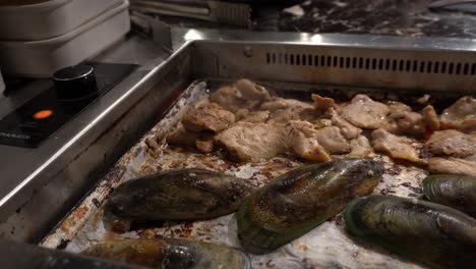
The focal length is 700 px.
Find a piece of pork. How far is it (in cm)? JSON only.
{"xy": [254, 141], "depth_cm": 64.0}
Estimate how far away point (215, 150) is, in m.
0.653
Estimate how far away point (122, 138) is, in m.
0.635
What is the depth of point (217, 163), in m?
0.636
